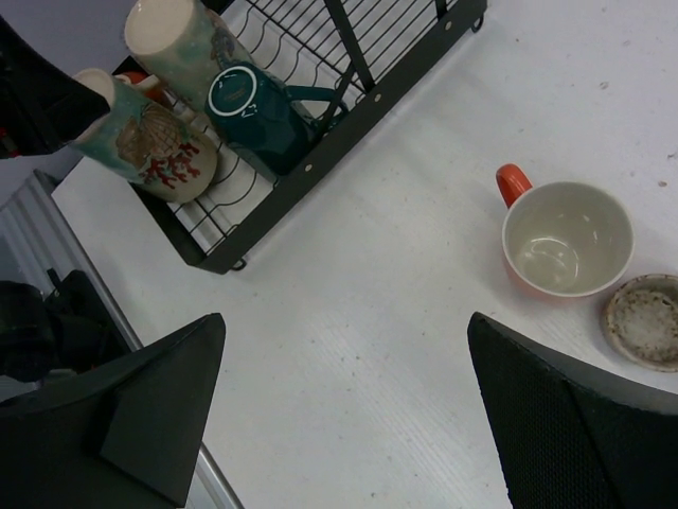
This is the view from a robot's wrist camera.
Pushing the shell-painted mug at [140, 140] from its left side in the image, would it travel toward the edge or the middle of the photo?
The middle.
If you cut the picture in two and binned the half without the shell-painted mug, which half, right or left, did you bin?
Right.
